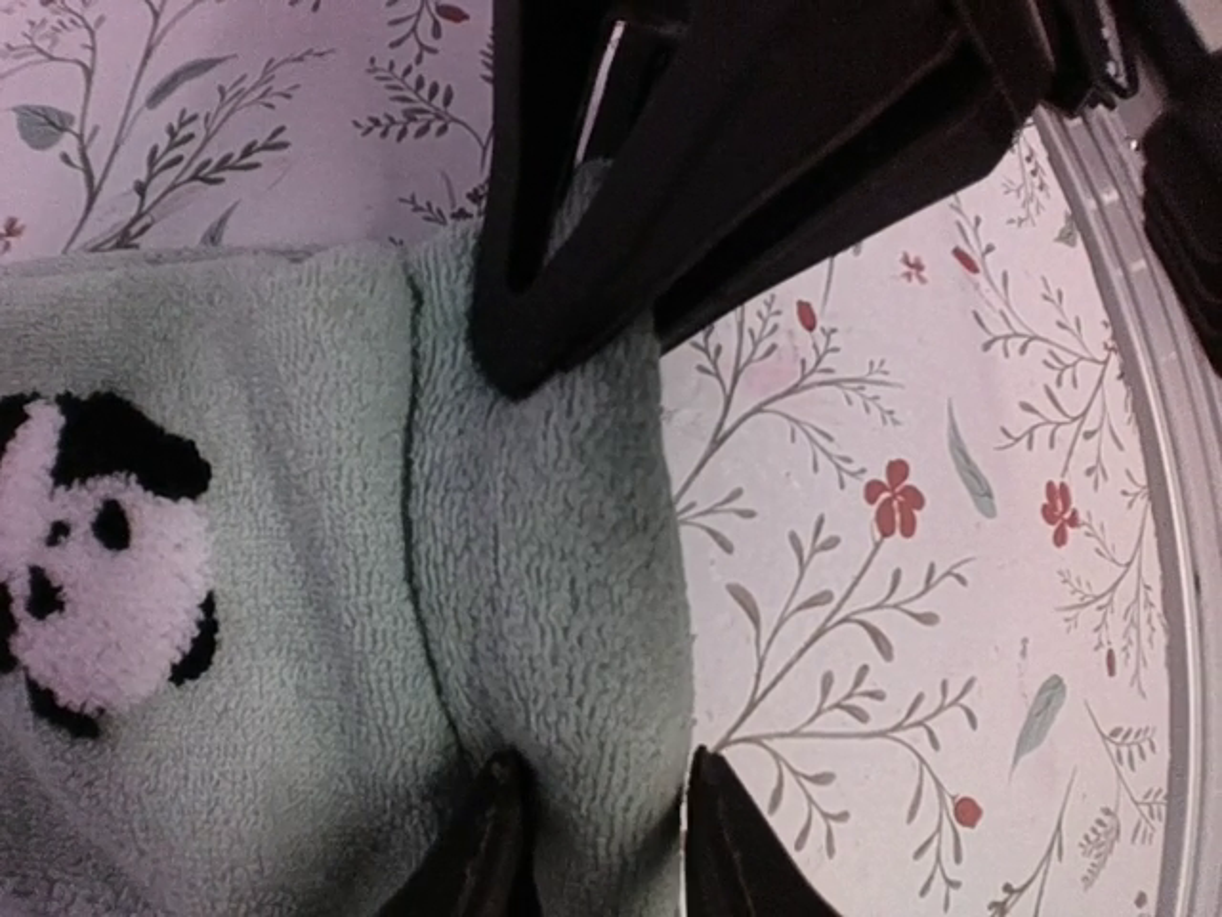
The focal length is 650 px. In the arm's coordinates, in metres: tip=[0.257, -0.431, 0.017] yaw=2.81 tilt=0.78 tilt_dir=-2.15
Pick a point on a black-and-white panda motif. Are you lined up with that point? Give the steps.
Black-and-white panda motif: pixel (107, 610)
Where the gripper would land if it went straight down: (608, 778)
Gap right in the picture ~ -0.085 m
Gap up in the picture ~ 0.022 m
Picture right, in the arm's axes = (cos(yaw), sin(yaw)) = (cos(2.81), sin(2.81)) = (-0.946, 0.326)
Picture up, in the arm's axes = (-sin(yaw), cos(yaw)) = (-0.326, -0.946)
Move = gap right * picture right + gap up * picture up = -0.085 * (-0.946, 0.326) + 0.022 * (-0.326, -0.946) = (0.073, -0.049) m
Target = tip + move = (0.257, -0.431) + (0.073, -0.049) = (0.330, -0.480) m
Length of the move = sqrt(0.073**2 + (-0.049)**2) = 0.088 m
Lined up (within 0.02 m)? 0.088 >= 0.02, so no
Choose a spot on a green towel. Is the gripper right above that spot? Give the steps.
Green towel: pixel (312, 574)
Where the gripper would land if it went straight down: (608, 778)
Gap right in the picture ~ -0.048 m
Gap up in the picture ~ 0.031 m
Picture right, in the arm's axes = (cos(yaw), sin(yaw)) = (cos(2.81), sin(2.81)) = (-0.946, 0.326)
Picture up, in the arm's axes = (-sin(yaw), cos(yaw)) = (-0.326, -0.946)
Move = gap right * picture right + gap up * picture up = -0.048 * (-0.946, 0.326) + 0.031 * (-0.326, -0.946) = (0.035, -0.045) m
Target = tip + move = (0.257, -0.431) + (0.035, -0.045) = (0.292, -0.476) m
Length of the move = sqrt(0.035**2 + (-0.045)**2) = 0.057 m
Lined up (within 0.02 m)? 0.057 >= 0.02, so no
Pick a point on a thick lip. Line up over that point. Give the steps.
Thick lip: pixel (1110, 180)
Where the gripper would land if it went straight down: (608, 778)
Gap right in the picture ~ 0.247 m
Gap up in the picture ~ 0.209 m
Picture right, in the arm's axes = (cos(yaw), sin(yaw)) = (cos(2.81), sin(2.81)) = (-0.946, 0.326)
Picture up, in the arm's axes = (-sin(yaw), cos(yaw)) = (-0.326, -0.946)
Move = gap right * picture right + gap up * picture up = 0.247 * (-0.946, 0.326) + 0.209 * (-0.326, -0.946) = (-0.302, -0.117) m
Target = tip + move = (0.257, -0.431) + (-0.302, -0.117) = (-0.045, -0.548) m
Length of the move = sqrt((-0.302)**2 + (-0.117)**2) = 0.324 m
Lined up before the move (within 0.02 m)? 0.324 >= 0.02, so no
